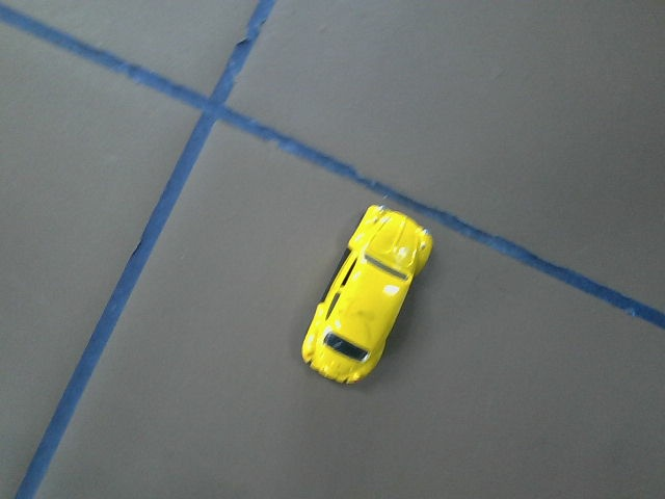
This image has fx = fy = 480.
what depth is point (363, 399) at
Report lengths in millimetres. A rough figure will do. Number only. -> 304
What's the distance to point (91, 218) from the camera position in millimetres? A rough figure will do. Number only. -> 297
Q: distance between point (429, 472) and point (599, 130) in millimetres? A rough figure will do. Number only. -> 261
